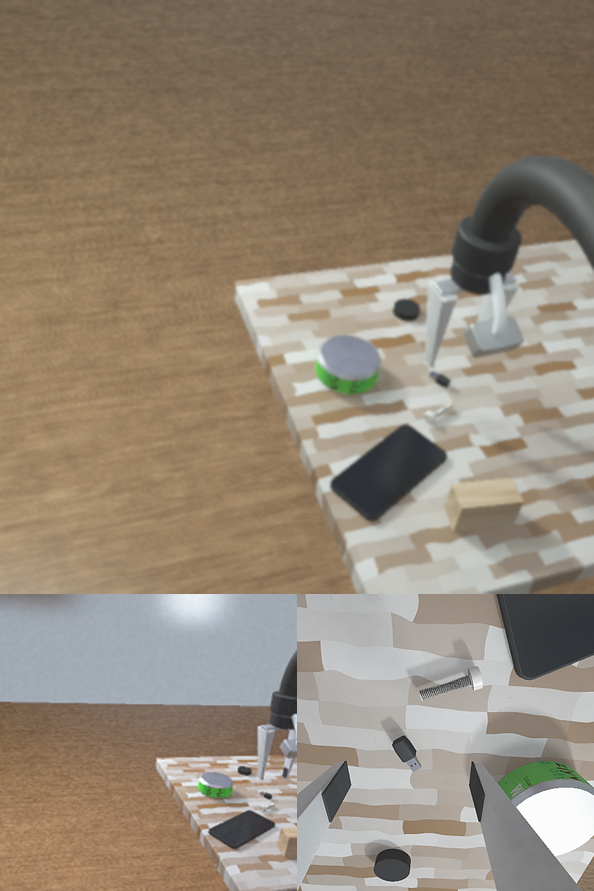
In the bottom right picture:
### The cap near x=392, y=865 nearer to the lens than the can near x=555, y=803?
Nope.

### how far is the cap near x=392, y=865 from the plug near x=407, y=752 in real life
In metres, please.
The estimated distance from the cap near x=392, y=865 to the plug near x=407, y=752 is 0.138 m.

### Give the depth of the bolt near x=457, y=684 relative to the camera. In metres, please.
The bolt near x=457, y=684 sits 0.142 m from the camera.

